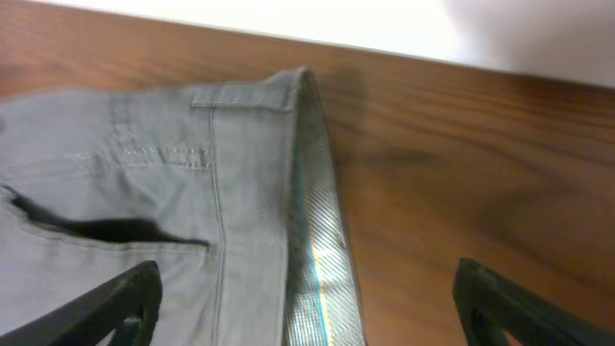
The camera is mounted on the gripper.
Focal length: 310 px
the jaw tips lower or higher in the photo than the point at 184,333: Higher.
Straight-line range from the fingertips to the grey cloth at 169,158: 10.0 centimetres.
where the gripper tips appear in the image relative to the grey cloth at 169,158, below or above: Below.
